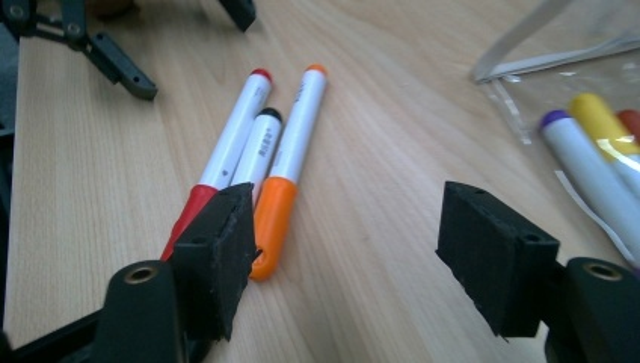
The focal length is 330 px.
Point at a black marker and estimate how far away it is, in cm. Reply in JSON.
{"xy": [257, 152], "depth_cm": 16.9}
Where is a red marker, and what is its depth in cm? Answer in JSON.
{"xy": [227, 155], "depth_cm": 16.9}
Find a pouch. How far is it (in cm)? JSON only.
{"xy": [529, 52], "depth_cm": 23.0}
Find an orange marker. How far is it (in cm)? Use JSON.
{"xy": [292, 159], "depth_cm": 16.7}
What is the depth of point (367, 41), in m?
0.239
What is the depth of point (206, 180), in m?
0.159
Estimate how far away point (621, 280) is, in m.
0.061
